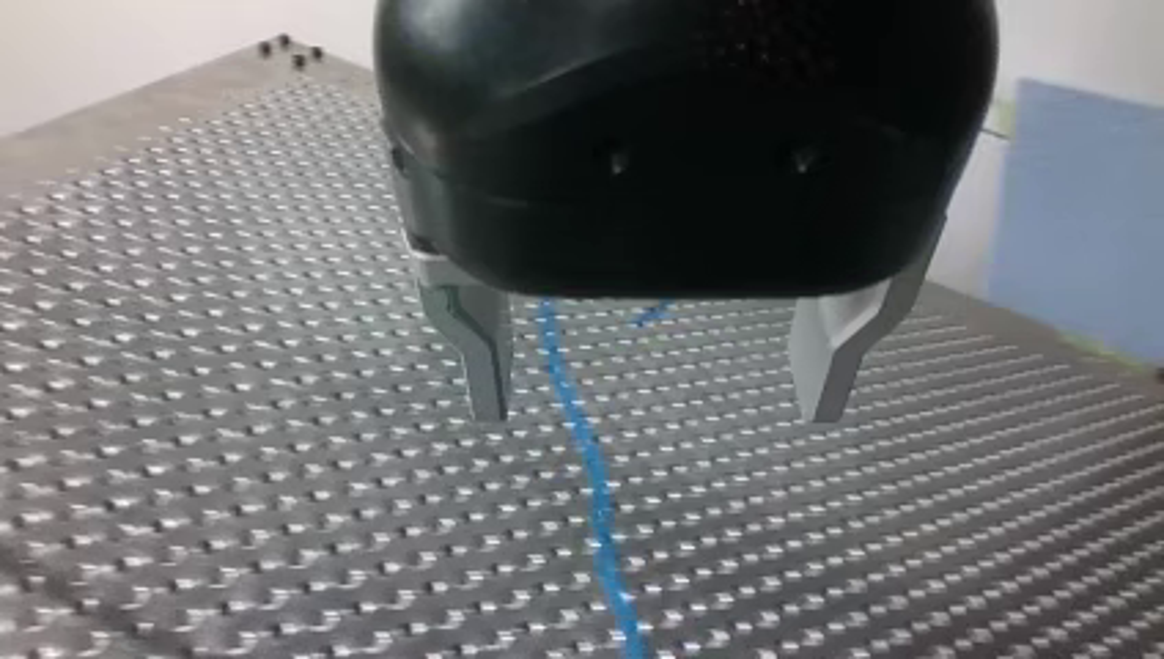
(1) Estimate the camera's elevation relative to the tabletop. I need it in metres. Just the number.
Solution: 0.272
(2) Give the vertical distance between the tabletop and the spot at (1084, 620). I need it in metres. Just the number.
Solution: 0.000
